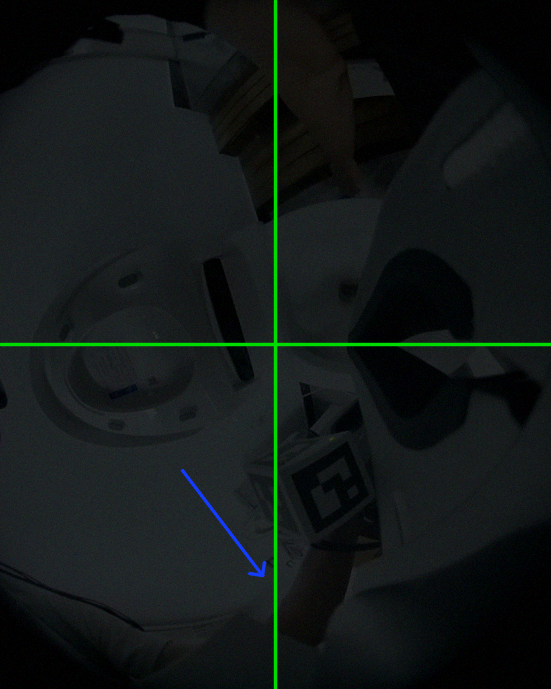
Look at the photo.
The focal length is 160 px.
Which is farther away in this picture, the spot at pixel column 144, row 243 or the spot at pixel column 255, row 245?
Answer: the spot at pixel column 144, row 243
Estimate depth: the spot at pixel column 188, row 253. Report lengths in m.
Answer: approximately 0.265 m
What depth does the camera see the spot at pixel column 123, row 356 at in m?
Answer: approximately 0.291 m
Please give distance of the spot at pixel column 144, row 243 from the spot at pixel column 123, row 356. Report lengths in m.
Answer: approximately 0.335 m
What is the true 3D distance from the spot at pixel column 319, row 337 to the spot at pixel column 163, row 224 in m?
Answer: approximately 0.598 m
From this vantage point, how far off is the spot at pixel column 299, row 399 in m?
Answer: approximately 0.894 m
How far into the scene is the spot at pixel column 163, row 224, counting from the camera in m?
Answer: approximately 0.388 m
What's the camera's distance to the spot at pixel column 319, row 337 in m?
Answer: approximately 0.455 m
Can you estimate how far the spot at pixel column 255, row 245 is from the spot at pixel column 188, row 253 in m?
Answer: approximately 0.136 m
